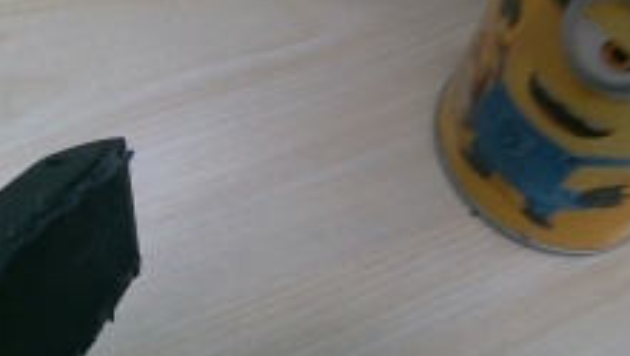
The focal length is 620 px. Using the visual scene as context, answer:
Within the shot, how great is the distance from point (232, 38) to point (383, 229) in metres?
0.073

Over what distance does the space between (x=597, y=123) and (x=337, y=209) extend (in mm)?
68

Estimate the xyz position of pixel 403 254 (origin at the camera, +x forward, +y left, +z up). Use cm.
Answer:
(15.7, -2.2, -1.9)

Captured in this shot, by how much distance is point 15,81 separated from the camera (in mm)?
168

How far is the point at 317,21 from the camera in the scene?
190 millimetres

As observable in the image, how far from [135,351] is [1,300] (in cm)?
7.9

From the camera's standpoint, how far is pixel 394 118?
17.6cm

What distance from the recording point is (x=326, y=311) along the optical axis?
14.8 cm

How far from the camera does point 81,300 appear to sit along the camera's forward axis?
80mm

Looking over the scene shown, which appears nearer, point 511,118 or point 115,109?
point 511,118

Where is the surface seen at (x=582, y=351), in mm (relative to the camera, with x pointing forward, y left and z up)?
(150, -65, -42)

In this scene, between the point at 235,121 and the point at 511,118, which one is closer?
the point at 511,118

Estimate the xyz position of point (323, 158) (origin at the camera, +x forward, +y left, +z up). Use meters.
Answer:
(0.168, -0.003, 0.006)

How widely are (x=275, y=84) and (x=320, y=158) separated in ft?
0.089

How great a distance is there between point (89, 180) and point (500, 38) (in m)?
0.091

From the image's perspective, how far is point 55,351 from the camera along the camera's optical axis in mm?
75

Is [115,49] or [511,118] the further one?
[115,49]

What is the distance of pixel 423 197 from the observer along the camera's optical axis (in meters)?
0.165

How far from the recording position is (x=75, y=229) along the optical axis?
0.079 metres

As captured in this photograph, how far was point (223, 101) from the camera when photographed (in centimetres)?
17.3

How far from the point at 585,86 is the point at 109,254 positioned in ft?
0.291
